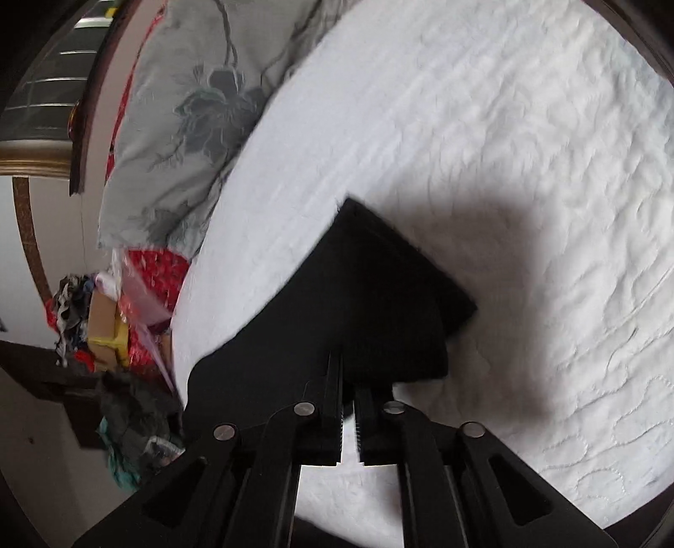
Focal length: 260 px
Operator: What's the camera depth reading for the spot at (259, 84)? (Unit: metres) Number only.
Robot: 0.280
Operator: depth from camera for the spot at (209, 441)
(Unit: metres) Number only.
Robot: 0.060
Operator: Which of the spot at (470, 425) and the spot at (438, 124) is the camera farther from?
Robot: spot at (438, 124)
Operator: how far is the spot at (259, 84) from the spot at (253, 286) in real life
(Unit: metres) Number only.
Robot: 0.303
